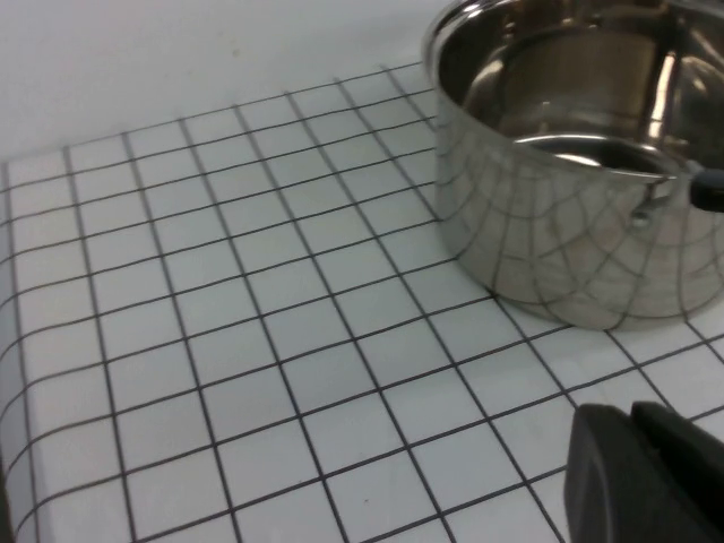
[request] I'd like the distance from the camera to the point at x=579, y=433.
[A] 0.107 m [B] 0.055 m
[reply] [A] 0.107 m
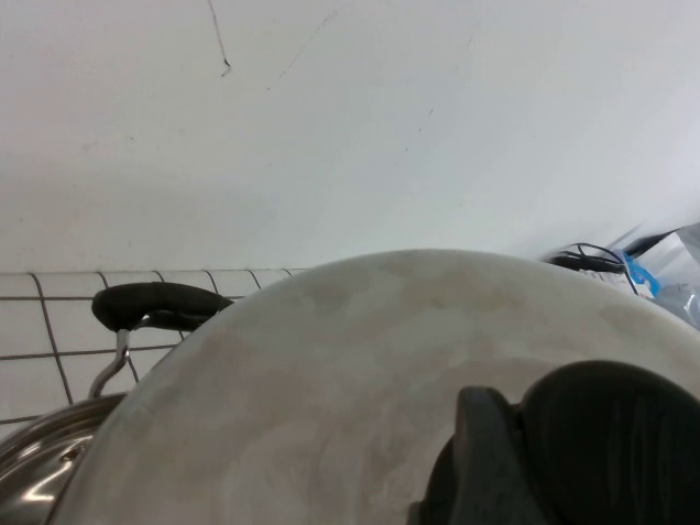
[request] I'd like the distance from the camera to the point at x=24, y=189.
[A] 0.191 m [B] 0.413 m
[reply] [B] 0.413 m
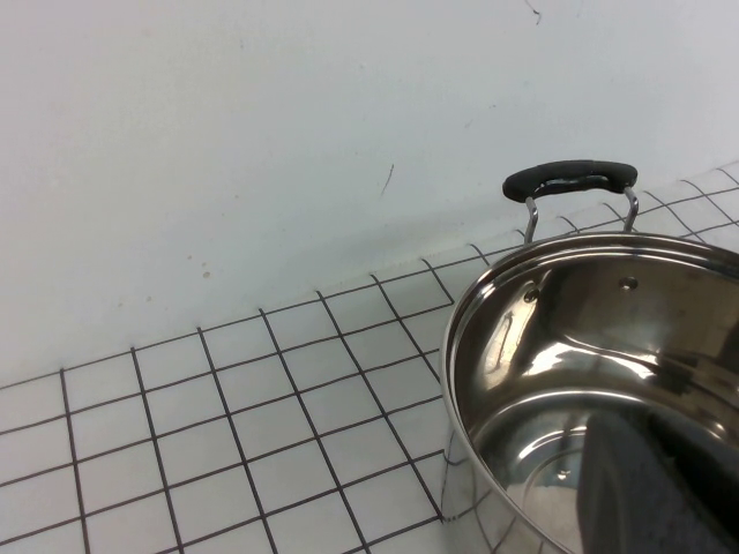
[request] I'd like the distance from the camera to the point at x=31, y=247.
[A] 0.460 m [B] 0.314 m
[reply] [A] 0.460 m
